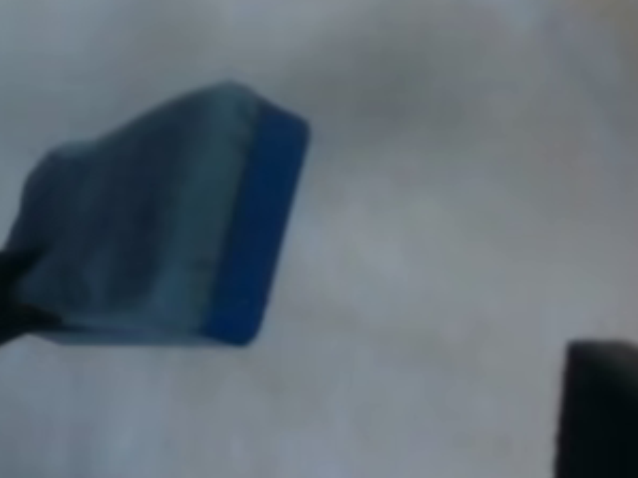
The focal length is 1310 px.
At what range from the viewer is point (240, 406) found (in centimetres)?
54.4

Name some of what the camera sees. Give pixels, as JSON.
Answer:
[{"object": "board eraser", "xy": [167, 218]}]

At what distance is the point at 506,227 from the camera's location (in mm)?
463

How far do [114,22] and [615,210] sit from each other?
306mm

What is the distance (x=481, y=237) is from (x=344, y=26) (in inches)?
4.59

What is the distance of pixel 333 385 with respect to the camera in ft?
1.673

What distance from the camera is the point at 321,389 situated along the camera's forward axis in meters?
0.514

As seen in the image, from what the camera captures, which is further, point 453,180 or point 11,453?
point 11,453

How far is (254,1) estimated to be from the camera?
573mm

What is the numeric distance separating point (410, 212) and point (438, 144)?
2.8cm

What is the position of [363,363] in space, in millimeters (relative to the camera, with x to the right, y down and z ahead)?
(17, 47, 501)

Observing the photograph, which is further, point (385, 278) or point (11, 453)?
point (11, 453)

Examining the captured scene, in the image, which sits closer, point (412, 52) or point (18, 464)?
point (412, 52)

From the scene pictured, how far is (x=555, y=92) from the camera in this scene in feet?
1.499

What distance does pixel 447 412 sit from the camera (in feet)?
1.539

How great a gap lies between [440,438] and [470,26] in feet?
0.494

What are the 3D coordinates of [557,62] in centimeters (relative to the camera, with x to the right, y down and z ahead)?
(8.3, -6.1, 45.8)

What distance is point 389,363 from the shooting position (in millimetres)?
492
